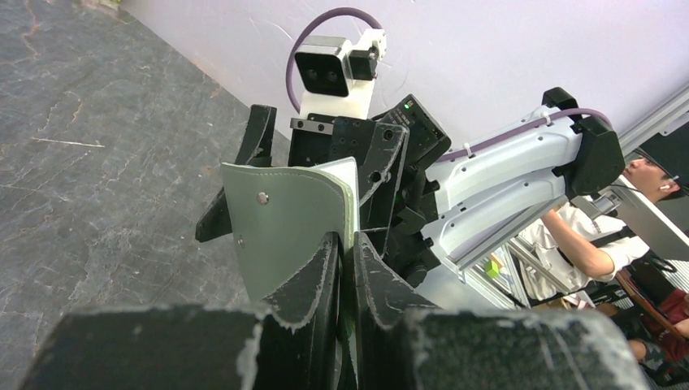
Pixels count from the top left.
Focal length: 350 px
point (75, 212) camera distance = 36 centimetres
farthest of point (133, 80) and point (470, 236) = point (133, 80)
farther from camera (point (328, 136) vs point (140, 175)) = point (140, 175)
